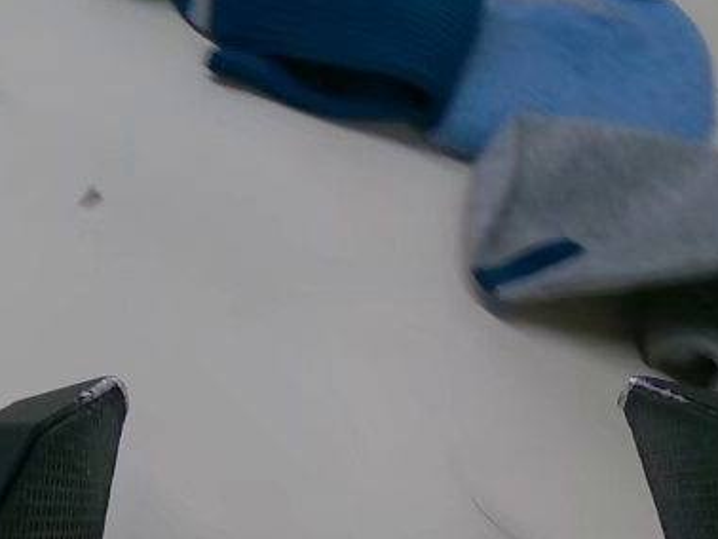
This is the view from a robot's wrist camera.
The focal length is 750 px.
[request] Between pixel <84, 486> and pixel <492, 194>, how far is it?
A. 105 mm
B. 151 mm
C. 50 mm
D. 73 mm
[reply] B
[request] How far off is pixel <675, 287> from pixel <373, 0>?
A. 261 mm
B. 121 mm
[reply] B
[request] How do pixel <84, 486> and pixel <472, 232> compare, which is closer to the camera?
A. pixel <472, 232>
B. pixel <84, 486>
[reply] B
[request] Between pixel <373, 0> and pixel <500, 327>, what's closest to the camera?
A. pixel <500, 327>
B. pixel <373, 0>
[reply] A
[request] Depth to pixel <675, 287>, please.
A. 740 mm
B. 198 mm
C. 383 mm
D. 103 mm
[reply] B
